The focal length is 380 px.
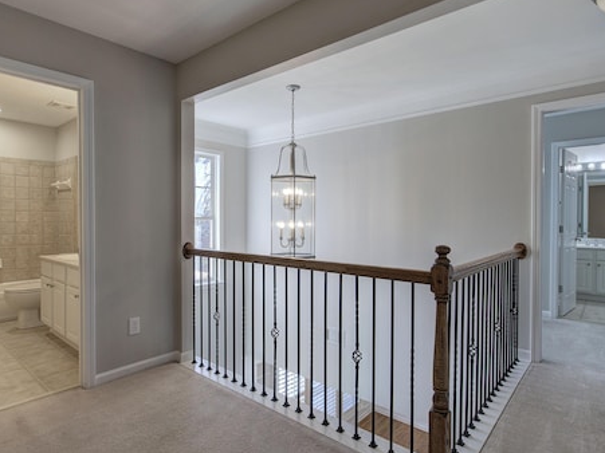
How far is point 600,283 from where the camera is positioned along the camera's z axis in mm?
5825

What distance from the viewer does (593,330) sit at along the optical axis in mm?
4189

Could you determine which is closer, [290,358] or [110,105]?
[110,105]

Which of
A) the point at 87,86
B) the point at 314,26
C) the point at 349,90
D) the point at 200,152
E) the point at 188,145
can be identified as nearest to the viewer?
the point at 314,26

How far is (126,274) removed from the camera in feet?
9.27

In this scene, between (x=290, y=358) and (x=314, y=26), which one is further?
(x=290, y=358)

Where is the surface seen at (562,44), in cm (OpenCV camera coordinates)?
(185, -130, 274)

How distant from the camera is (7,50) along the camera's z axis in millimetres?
2238

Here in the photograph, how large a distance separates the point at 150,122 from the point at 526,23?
2.70 m

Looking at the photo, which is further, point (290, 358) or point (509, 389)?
point (290, 358)

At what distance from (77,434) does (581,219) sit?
24.3ft

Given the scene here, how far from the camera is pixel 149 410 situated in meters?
2.31

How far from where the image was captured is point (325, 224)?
4694 mm

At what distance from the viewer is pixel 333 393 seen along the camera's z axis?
4685mm

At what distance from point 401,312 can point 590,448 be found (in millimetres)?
2121

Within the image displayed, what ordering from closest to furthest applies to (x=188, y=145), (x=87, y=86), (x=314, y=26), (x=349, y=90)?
(x=314, y=26) → (x=87, y=86) → (x=188, y=145) → (x=349, y=90)

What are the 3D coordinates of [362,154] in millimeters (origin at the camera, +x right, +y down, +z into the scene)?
(681, -820, 4332)

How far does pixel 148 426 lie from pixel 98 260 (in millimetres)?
1186

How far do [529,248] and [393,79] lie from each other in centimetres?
186

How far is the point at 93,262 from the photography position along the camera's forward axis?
263 cm

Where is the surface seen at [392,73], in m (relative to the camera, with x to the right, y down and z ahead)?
(0.76, -1.32, 3.26)

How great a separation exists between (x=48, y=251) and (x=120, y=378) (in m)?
3.30

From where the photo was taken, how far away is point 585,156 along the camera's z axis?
245 inches
